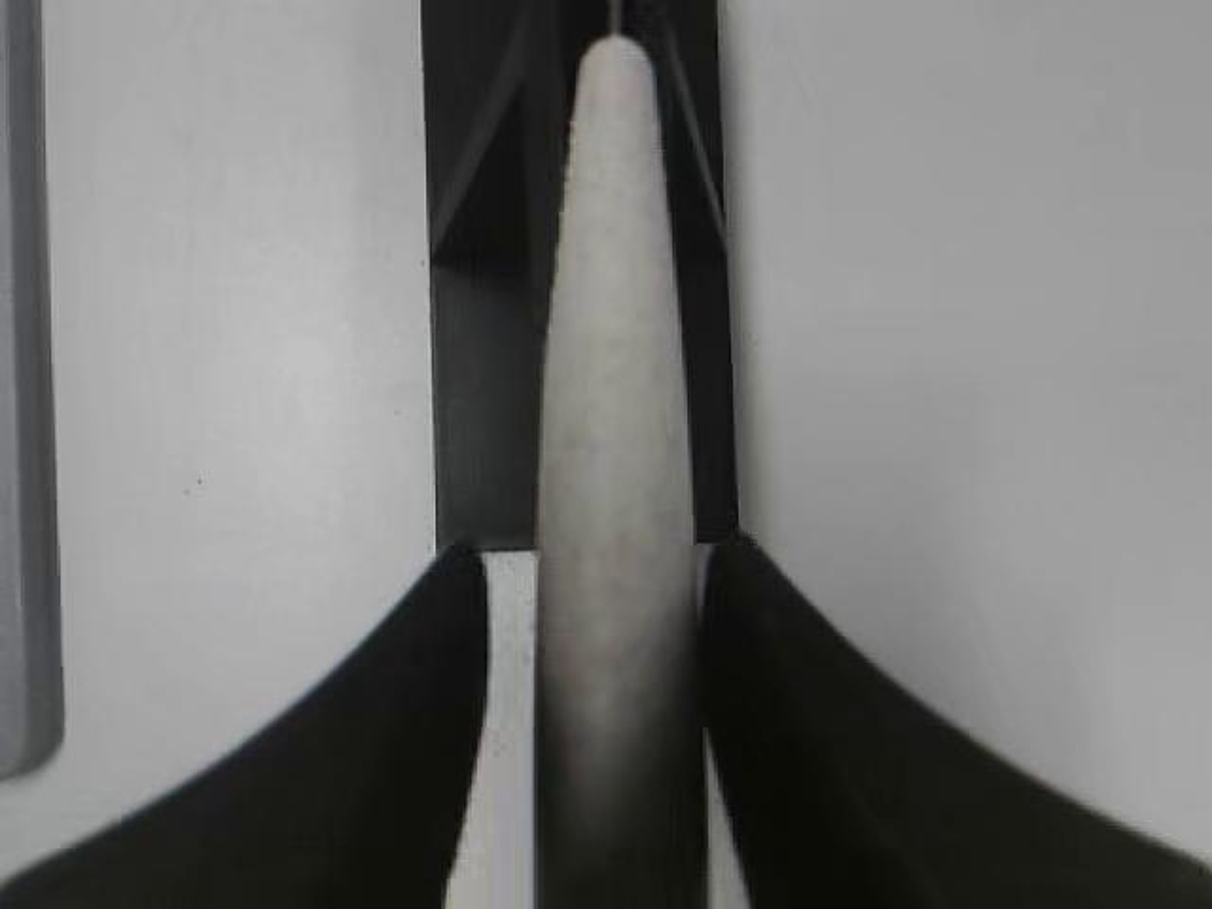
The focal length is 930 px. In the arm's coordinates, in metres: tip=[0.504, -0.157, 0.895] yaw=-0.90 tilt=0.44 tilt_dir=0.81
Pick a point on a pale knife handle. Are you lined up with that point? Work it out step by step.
Pale knife handle: pixel (610, 474)
Spot straight below the gripper: (600, 615)
Error right in the picture: about 0.003 m
Error up in the picture: about 0.020 m
Picture right, in the arm's axes = (cos(yaw), sin(yaw)) = (cos(-0.90), sin(-0.90)) = (0.622, -0.783)
Picture up, in the arm's axes = (-sin(yaw), cos(yaw)) = (0.783, 0.622)
Move = error right * picture right + error up * picture up = 0.003 * (0.622, -0.783) + 0.020 * (0.783, 0.622) = (0.018, 0.010) m
Target = tip + move = (0.504, -0.157) + (0.018, 0.010) = (0.522, -0.147) m
Length of the move = sqrt(0.018^2 + 0.010^2) = 0.021 m
Lined up (within 0.02 m)? 0.021 >= 0.02, so no
